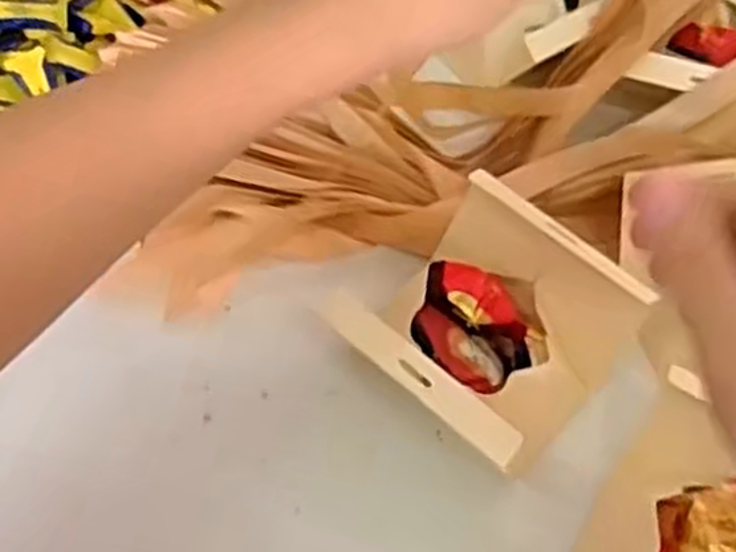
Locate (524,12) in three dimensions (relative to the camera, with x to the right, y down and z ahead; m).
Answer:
(0.110, -0.186, 0.691)

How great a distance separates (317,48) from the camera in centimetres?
35.2

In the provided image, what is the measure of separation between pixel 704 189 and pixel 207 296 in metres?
0.338

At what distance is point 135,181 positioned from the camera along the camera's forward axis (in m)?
0.344

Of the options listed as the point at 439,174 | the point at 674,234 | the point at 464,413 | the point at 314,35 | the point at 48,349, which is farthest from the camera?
the point at 439,174

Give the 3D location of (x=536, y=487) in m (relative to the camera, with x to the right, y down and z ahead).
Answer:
(0.091, 0.114, 0.529)

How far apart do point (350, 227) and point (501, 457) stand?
0.650 feet

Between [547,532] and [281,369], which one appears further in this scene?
[281,369]

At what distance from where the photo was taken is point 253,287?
1.928ft

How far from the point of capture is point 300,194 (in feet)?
1.986

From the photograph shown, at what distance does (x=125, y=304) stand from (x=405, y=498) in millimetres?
197

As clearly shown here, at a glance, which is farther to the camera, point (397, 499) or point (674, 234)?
point (397, 499)

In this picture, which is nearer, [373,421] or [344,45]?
[344,45]

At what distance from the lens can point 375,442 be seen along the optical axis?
54.5 cm

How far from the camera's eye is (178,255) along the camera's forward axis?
0.588 meters

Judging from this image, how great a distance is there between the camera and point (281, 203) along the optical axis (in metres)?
0.605

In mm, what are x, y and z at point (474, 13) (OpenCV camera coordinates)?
(39, -97, 363)

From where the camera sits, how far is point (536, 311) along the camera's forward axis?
1.850 ft

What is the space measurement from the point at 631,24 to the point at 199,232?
1.002 feet

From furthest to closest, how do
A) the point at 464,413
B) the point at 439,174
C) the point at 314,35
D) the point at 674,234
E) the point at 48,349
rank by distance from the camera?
the point at 439,174 > the point at 48,349 > the point at 464,413 > the point at 314,35 > the point at 674,234

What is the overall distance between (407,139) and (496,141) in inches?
2.53

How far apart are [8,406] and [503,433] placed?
0.856 feet

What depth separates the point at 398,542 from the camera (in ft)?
1.675
